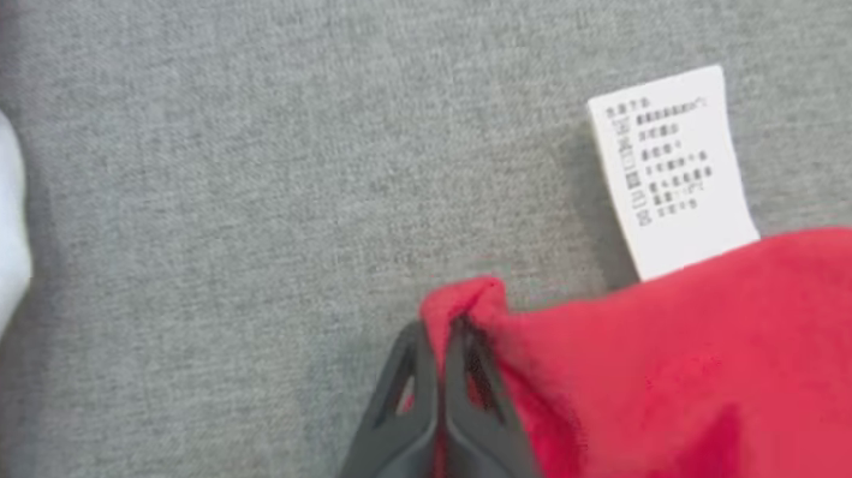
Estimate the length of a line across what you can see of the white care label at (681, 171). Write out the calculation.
True span: about 2.6 cm
Endpoints: (608, 191), (737, 156)
Apparent span = sqrt((737 - 608)^2 + (191 - 156)^2) = 134 px
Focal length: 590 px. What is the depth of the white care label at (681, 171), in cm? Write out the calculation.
Depth = focal length * true span / apparent span = 590 * 2.6 / 134 = 11.4 cm
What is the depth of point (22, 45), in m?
0.125
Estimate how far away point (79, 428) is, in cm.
11.3
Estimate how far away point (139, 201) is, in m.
0.118
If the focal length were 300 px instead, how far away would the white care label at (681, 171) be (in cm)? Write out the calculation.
Depth = focal length * true span / apparent span = 300 * 2.6 / 134 = 5.8 cm
